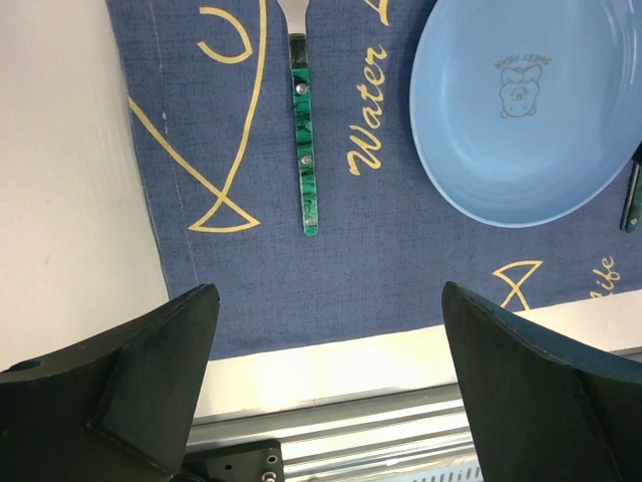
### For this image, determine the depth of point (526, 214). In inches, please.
12.2

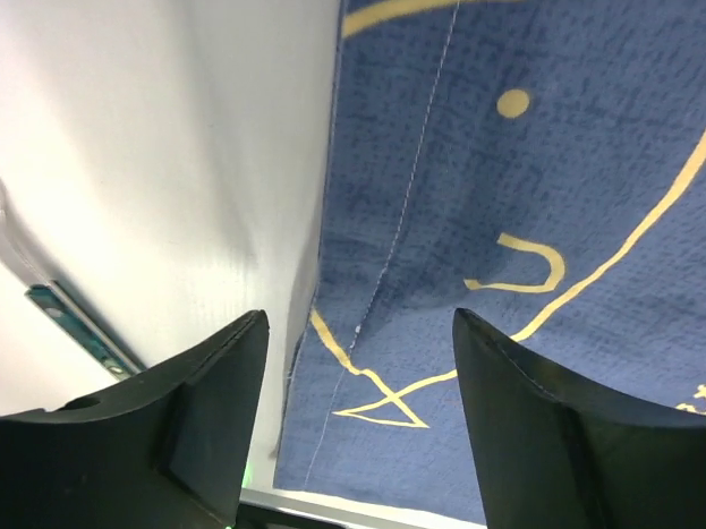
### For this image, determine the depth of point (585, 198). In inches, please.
4.5

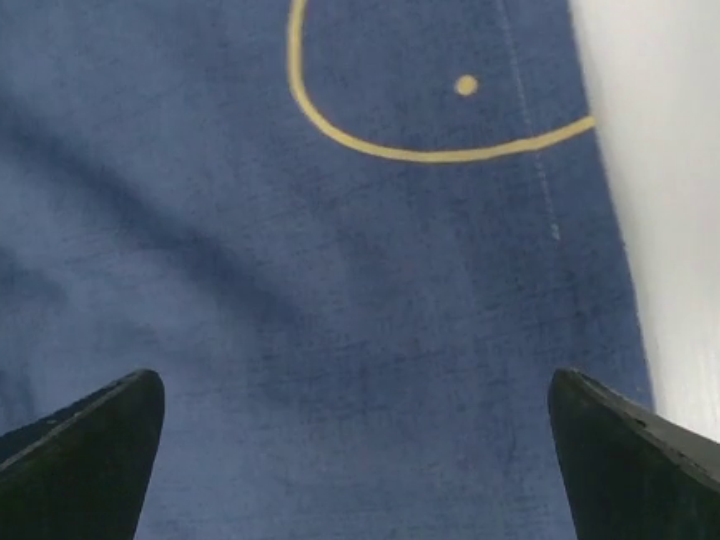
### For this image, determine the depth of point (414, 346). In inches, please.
8.7

